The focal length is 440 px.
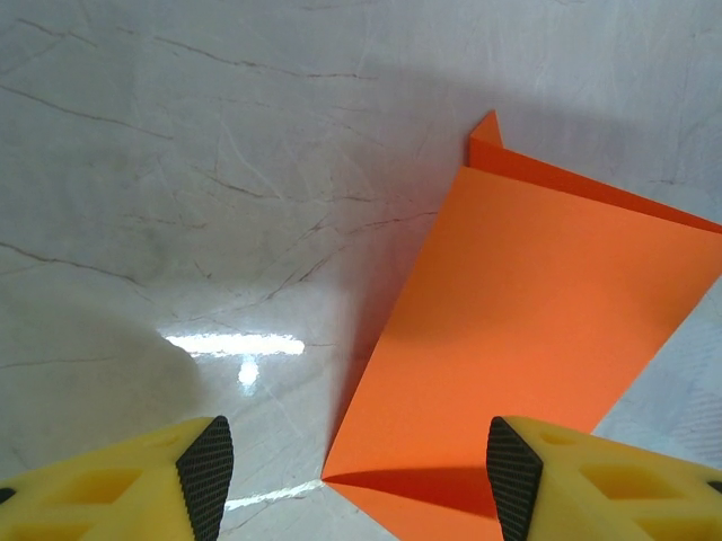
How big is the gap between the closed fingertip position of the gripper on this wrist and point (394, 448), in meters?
0.044

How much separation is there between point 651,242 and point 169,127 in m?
0.113

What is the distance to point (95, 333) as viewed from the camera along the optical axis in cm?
8.1

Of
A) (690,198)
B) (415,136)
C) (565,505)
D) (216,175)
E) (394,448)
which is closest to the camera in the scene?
(565,505)

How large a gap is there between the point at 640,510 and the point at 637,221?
0.239 feet

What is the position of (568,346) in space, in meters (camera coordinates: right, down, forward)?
(0.061, 0.021, 0.125)

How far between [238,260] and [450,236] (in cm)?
4.8

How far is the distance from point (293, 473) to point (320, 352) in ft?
0.127

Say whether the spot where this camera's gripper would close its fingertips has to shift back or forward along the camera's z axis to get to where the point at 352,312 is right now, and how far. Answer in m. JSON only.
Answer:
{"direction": "forward", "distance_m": 0.022}

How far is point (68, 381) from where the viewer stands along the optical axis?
8.2cm

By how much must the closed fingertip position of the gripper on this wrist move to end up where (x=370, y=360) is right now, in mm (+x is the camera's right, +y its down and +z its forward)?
(3, -12, 23)

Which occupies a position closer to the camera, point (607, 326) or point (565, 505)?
point (565, 505)

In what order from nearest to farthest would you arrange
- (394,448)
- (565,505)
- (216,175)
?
(565,505), (216,175), (394,448)

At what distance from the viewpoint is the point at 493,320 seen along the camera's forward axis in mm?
116

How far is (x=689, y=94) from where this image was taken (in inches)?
6.74

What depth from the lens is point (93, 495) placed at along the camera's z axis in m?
0.070

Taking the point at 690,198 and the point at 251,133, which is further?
the point at 690,198

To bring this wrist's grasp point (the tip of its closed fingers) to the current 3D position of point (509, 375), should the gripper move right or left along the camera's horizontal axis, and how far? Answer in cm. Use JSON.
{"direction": "right", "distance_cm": 4.4}

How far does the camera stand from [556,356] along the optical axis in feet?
0.415

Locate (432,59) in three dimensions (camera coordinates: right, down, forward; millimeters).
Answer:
(18, -49, 101)

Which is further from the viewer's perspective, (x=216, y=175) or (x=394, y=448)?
(x=394, y=448)

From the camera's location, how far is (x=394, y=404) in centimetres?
12.4

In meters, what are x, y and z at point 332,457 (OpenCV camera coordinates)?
(-0.007, 0.054, 0.130)

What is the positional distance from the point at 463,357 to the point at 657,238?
0.057 meters

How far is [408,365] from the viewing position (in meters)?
0.119

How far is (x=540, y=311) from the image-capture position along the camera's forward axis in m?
0.117

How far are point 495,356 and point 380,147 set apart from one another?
65 mm
